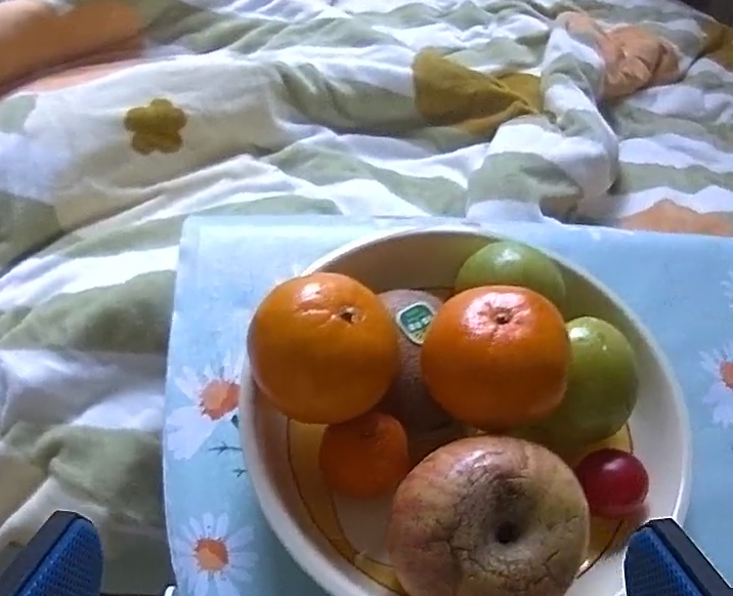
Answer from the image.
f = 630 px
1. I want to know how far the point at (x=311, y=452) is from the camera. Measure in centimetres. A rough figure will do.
26 cm.
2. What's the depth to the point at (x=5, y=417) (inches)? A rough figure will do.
I'd estimate 17 in.
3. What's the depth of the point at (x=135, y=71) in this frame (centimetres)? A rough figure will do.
That's 65 cm.
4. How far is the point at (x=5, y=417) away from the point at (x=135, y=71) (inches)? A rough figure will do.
roughly 16 in
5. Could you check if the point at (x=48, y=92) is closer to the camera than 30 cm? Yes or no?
no
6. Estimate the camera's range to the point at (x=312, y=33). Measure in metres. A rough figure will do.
Estimated at 0.77 m.
